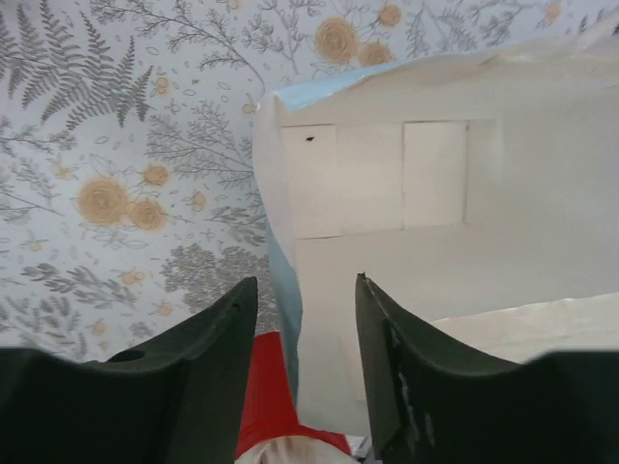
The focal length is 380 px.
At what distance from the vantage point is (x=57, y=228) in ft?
1.162

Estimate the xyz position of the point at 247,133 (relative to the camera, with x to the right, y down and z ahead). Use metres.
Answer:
(-0.059, -0.097, 0.358)

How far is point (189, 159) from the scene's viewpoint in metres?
0.356

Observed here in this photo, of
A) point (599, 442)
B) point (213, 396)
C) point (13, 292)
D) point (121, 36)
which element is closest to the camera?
point (599, 442)

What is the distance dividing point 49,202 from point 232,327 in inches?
13.17

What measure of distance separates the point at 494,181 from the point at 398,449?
335mm

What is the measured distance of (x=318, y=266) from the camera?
0.334m

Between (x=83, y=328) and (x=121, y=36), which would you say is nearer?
(x=121, y=36)

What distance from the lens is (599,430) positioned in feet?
0.099

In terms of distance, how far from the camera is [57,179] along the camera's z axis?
34.4 centimetres

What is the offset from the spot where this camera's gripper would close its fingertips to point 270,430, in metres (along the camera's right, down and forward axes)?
(-0.027, 0.119, 0.119)

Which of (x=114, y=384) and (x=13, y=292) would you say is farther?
(x=13, y=292)

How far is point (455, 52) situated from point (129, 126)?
1.037 ft

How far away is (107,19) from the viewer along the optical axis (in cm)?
32.2

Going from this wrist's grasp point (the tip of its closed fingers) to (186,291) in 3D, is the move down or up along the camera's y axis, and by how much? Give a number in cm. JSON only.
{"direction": "down", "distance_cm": 3.7}

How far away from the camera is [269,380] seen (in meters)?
0.329

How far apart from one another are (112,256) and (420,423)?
367 mm

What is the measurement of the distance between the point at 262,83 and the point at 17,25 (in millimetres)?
206

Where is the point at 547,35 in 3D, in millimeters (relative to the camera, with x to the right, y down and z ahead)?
(238, -201, 375)

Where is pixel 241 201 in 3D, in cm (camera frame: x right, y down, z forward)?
(-6.7, -3.4, 37.2)

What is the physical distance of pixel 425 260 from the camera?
33.8 centimetres

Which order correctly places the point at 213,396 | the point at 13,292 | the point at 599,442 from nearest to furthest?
the point at 599,442, the point at 213,396, the point at 13,292

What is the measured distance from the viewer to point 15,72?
0.321 metres

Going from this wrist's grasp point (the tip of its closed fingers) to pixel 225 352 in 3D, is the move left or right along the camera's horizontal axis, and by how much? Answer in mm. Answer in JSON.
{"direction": "left", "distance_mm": 20}

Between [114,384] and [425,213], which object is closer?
[114,384]

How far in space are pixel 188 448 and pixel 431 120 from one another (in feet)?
1.199

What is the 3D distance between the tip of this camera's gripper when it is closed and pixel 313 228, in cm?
23.3
